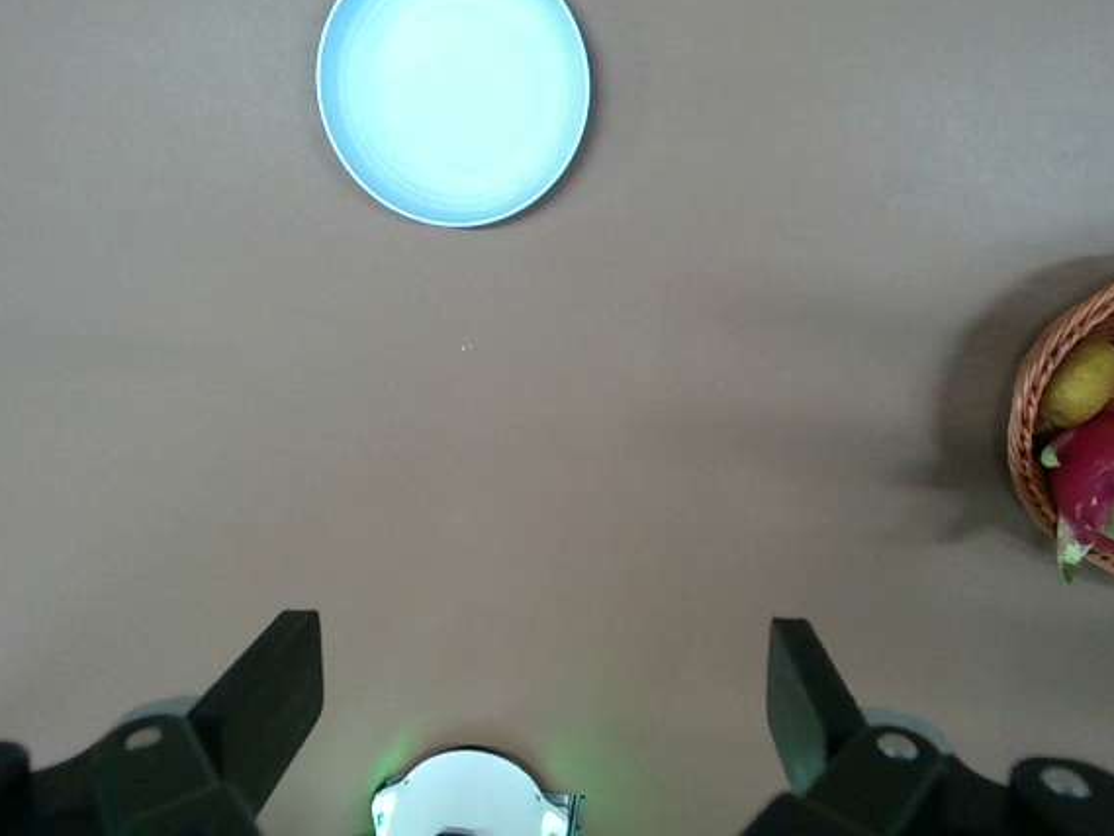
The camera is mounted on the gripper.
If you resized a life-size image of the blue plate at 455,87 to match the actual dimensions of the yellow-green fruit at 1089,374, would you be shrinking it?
yes
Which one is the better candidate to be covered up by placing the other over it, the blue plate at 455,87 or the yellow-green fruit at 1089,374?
the yellow-green fruit
